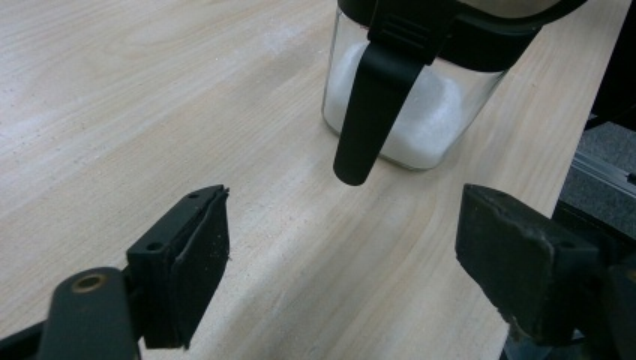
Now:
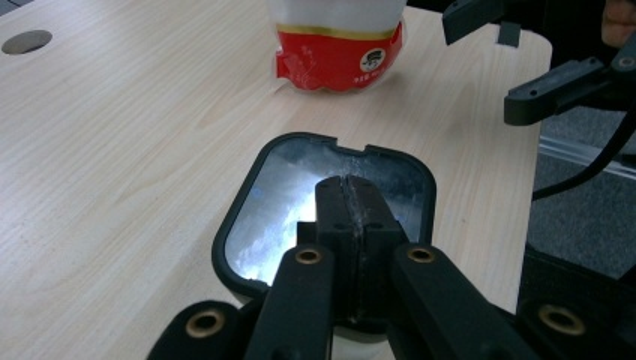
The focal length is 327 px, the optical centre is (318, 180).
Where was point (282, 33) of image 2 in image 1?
out of view
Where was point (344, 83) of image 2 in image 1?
out of view
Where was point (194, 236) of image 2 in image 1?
[281, 41]
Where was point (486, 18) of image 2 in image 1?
moved
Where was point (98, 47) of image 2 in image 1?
out of view
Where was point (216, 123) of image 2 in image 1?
out of view
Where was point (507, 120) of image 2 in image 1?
moved
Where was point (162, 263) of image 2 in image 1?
[250, 52]
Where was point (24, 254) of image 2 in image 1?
[122, 20]
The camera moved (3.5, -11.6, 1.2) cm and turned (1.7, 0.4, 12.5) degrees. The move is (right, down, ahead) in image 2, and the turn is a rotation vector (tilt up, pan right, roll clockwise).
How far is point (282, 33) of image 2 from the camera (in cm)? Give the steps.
Match in image 1: out of view, so can't triangulate
Depth by eye ≈ 24.5 cm
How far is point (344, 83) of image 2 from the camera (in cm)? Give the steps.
Match in image 1: out of view, so can't triangulate
Depth by eye ≈ 27.4 cm
